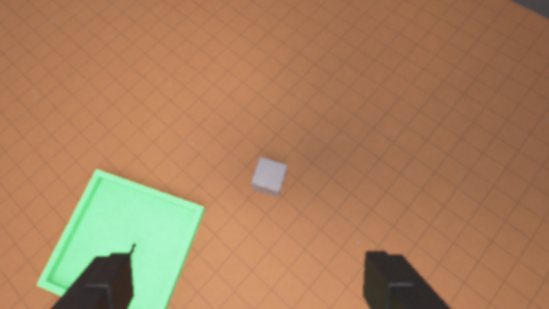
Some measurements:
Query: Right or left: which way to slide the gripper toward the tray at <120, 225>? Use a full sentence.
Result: Relative to the end effector, the tray at <120, 225> falls on the left.
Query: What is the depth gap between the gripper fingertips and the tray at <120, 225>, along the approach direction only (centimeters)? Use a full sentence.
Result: The axial distance from the jaws to the tray at <120, 225> is 25.5 centimeters.
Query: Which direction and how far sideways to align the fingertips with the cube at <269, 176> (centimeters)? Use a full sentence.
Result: The off-center distance of the cube at <269, 176> from the gripper centerline is 2.7 centimeters right.
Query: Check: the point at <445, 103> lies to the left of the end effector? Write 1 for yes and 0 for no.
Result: 0
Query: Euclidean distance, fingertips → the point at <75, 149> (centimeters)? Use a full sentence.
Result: Measured from the fingertips, the point at <75, 149> is 38.9 centimeters away.
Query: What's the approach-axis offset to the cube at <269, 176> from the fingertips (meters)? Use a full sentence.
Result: Moving straight along its axis, the tool tip reaches the level of the cube at <269, 176> after 0.247 meters.
